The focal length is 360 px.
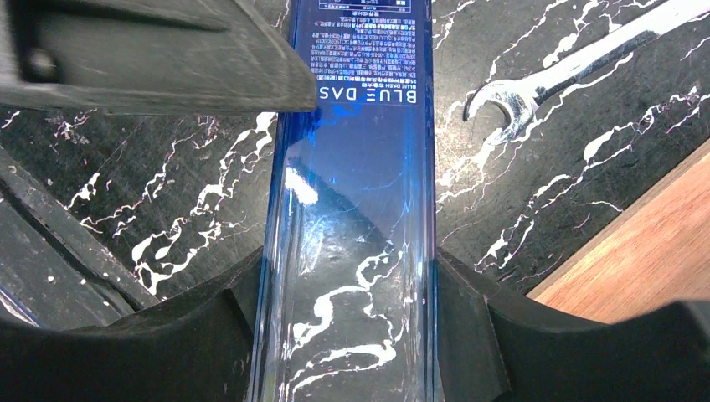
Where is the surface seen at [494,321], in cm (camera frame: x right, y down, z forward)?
(2.9, 2.4, 7.5)

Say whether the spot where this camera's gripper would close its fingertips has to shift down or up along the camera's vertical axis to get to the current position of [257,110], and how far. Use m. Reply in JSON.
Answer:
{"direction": "up", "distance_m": 0.049}

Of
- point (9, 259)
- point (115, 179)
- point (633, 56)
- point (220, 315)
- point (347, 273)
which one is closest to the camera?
point (220, 315)

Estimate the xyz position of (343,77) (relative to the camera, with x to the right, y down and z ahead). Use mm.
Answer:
(-5, -48, 137)

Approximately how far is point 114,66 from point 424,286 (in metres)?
0.11

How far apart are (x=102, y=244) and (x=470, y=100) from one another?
0.32 m

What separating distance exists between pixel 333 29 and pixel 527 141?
0.595 feet

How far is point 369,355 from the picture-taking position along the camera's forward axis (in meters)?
0.11

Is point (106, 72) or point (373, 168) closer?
point (106, 72)

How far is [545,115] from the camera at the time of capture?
25.9cm

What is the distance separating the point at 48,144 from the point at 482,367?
35.7 cm

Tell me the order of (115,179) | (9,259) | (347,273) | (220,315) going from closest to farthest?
(220,315) < (347,273) < (115,179) < (9,259)

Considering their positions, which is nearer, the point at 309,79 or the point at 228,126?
the point at 309,79

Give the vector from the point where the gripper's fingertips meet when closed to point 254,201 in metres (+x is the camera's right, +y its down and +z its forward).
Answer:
(-0.078, -0.022, 0.137)

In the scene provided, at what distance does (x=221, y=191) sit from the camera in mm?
287

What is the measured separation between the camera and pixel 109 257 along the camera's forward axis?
0.31m

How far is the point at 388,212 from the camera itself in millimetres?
125

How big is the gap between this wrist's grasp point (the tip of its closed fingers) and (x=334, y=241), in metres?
0.03

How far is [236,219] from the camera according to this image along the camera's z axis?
0.29 m

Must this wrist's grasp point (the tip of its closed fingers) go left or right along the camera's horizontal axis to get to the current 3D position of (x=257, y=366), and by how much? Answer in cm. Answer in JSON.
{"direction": "left", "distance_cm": 2.9}

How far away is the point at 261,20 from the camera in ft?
0.37

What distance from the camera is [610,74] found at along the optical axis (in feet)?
0.82

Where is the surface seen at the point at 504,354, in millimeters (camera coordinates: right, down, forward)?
(29, 29, 70)

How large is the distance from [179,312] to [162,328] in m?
0.01

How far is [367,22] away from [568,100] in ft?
0.61

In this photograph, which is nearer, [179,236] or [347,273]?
[347,273]

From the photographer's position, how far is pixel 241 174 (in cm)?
28.3
